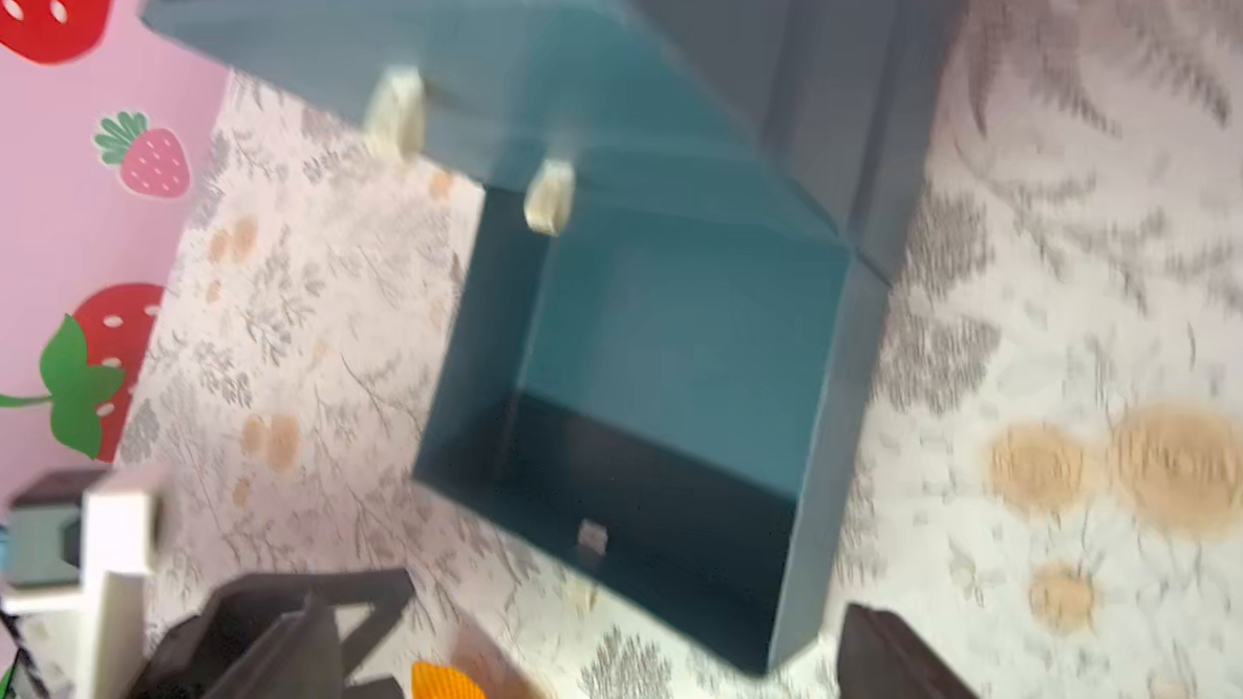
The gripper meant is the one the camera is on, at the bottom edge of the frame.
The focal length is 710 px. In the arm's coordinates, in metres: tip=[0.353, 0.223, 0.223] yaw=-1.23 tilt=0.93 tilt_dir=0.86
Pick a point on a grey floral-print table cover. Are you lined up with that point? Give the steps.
Grey floral-print table cover: pixel (1226, 495)
Where the gripper would land if lowered straight down: (901, 558)
Gap right in the picture ≈ 0.099 m
Gap up in the picture ≈ 0.021 m
Picture right, in the arm's axes = (cos(yaw), sin(yaw)) = (cos(-1.23), sin(-1.23)) = (0.334, -0.942)
Picture up, in the arm's axes = (-sin(yaw), cos(yaw)) = (0.942, 0.334)
Move = gap right * picture right + gap up * picture up = 0.099 * (0.334, -0.942) + 0.021 * (0.942, 0.334) = (0.053, -0.086) m
Goal = tip + move = (0.353, 0.223) + (0.053, -0.086) = (0.406, 0.137) m
Distance to move = sqrt(0.053^2 + (-0.086)^2) = 0.101 m
Lined up (within 0.02 m)? 0.101 >= 0.02, so no
